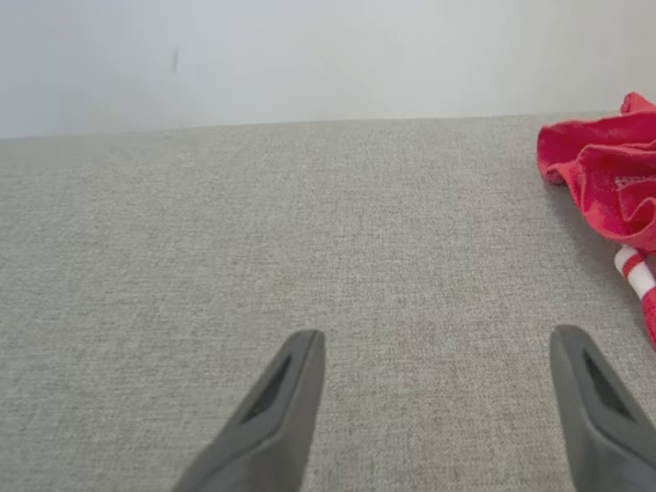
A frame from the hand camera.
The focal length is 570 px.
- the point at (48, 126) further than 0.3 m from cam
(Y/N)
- Y.
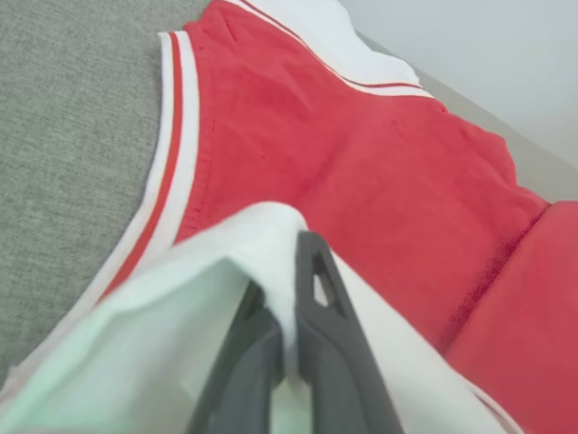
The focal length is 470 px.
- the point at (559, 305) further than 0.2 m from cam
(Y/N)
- Y.
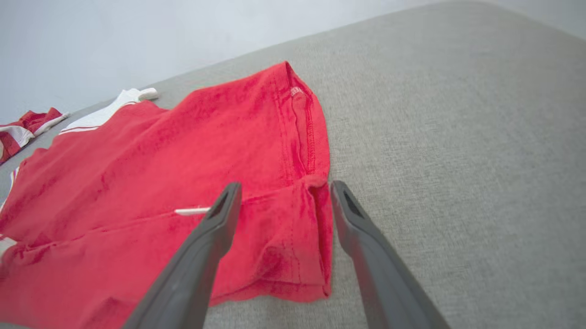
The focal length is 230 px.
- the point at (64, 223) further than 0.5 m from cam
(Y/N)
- N.
